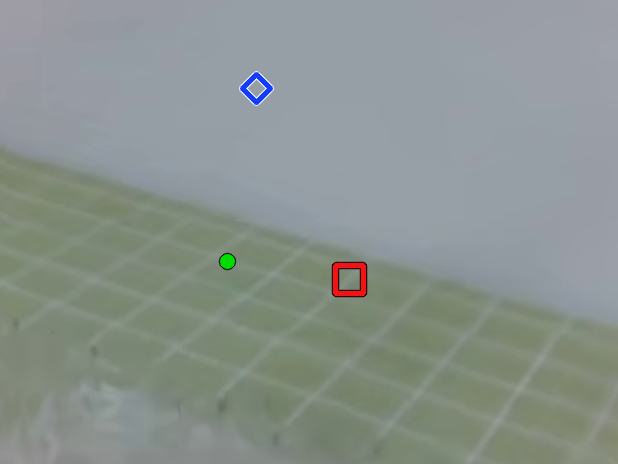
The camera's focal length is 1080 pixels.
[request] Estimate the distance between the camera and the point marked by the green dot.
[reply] 76.8cm
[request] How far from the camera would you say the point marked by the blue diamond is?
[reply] 79.1cm
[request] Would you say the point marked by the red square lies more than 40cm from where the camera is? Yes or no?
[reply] yes
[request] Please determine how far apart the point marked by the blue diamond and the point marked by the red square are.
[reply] 15.4cm
